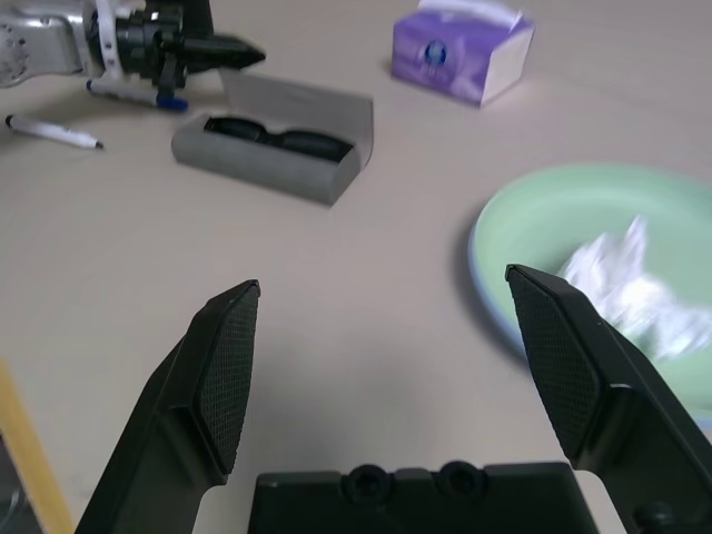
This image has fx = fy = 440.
> 20 centimeters: is the surface at (211, 389) farther than that from the camera?
(a) Yes (b) No
b
> In this image, which is closer: the surface at (343, 372) or the surface at (422, 152)?
(a) the surface at (343, 372) (b) the surface at (422, 152)
a
> I need to know which of the surface at (491, 386) and the surface at (100, 17) is farther from the camera.
(a) the surface at (100, 17) (b) the surface at (491, 386)
a
> So how far away from us is the surface at (28, 388) in this picture?
(a) 23.5 centimeters (b) 50.3 centimeters
a
> the camera and the surface at (510, 375) more than 44 centimeters apart?
(a) Yes (b) No
b
